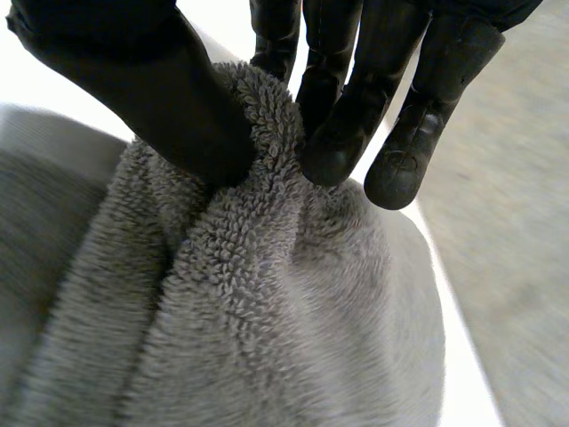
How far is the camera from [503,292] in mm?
546

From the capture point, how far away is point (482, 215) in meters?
0.591

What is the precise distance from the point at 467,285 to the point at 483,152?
23.5 centimetres

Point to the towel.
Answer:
(268,338)

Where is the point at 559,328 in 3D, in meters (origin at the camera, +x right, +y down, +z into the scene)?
(0.399, 0.169, 0.498)

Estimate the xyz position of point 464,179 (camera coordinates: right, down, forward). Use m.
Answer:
(0.327, -0.056, 0.622)

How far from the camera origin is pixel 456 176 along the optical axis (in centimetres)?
63.1

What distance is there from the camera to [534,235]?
1.779 feet

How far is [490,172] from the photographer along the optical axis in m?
0.601

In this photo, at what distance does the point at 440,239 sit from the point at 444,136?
0.652 feet

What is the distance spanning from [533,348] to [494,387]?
0.082 metres

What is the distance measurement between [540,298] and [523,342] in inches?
2.75

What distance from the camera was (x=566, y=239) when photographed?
1.704ft

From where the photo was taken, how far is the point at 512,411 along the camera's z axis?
50.3 centimetres

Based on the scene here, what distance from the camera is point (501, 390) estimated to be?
0.516 meters
